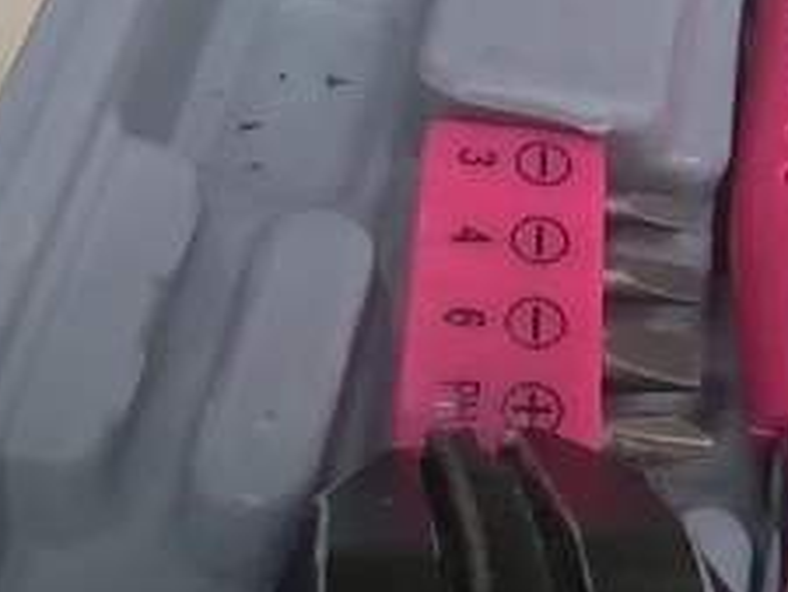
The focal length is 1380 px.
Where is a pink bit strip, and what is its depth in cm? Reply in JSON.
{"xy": [513, 310], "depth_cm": 10.7}
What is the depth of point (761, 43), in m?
0.127
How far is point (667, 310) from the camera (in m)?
0.117
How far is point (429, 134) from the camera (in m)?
0.115
